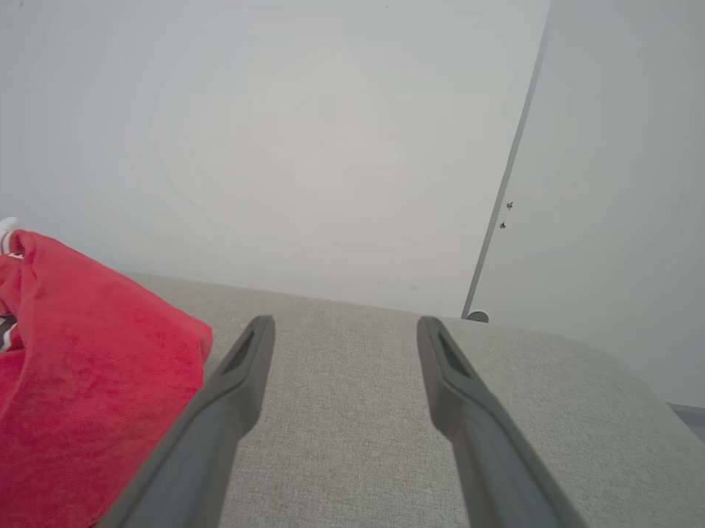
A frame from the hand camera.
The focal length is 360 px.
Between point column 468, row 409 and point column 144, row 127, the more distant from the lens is point column 144, row 127.
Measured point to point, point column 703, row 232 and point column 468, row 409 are 85.0 centimeters apart.
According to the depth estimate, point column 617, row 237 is 67.1 centimeters from the camera.
